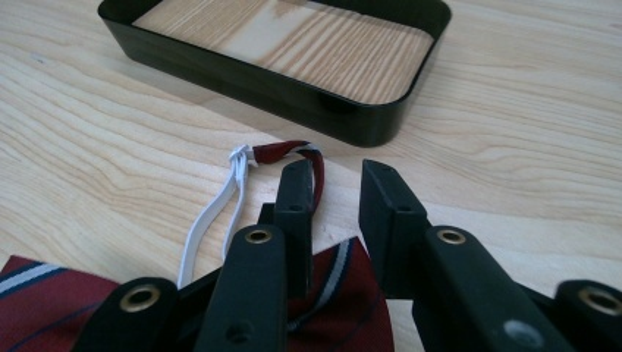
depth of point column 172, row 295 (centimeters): 6.0
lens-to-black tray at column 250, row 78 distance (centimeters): 16.3
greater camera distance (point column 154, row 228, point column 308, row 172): point column 154, row 228
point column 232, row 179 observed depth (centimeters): 15.3
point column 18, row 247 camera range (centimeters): 14.3
